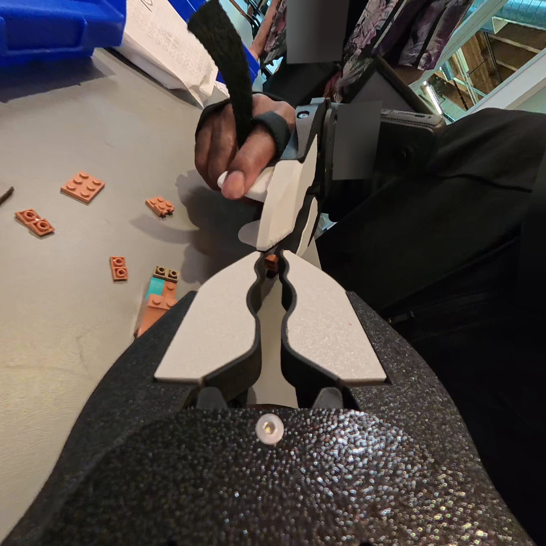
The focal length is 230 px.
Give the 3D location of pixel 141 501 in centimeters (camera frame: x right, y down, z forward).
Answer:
(-2.3, 3.9, 4.0)

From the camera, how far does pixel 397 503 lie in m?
0.040

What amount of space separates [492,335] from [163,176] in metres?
0.336

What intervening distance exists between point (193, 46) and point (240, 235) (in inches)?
13.01

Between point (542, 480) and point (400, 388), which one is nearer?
point (400, 388)

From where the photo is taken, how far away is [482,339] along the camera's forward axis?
0.205 metres

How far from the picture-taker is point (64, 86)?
200mm

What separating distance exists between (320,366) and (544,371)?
8.92 inches

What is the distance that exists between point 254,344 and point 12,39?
0.808ft

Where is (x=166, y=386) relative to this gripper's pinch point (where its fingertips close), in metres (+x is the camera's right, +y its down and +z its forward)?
(-0.028, 0.041, -0.082)

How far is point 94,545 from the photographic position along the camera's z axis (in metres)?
0.036

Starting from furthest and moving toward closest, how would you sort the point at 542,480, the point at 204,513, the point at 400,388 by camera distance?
the point at 542,480
the point at 400,388
the point at 204,513

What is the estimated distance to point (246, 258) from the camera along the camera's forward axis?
4.61 inches

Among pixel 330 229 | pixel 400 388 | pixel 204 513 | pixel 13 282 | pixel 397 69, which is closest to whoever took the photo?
pixel 204 513

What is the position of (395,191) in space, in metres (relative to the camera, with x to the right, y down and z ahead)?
(0.166, -0.111, 0.310)

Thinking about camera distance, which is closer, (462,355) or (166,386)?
(166,386)

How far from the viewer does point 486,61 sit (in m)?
3.746

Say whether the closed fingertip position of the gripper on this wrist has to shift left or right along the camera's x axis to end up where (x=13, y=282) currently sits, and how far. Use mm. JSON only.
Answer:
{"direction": "left", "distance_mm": 130}

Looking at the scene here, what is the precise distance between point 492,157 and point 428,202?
0.073 m

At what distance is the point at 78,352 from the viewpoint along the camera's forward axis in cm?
11.8

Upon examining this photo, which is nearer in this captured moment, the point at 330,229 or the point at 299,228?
the point at 299,228

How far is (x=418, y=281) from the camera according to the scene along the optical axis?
0.254m

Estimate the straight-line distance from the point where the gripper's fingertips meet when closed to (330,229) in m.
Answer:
0.248

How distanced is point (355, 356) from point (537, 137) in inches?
13.76

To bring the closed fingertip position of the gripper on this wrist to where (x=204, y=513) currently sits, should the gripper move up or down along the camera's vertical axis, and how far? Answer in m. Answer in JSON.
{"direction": "down", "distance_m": 0.051}

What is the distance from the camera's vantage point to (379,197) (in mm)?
321

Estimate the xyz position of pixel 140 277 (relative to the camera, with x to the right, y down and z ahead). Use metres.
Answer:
(-0.092, 0.003, 0.158)
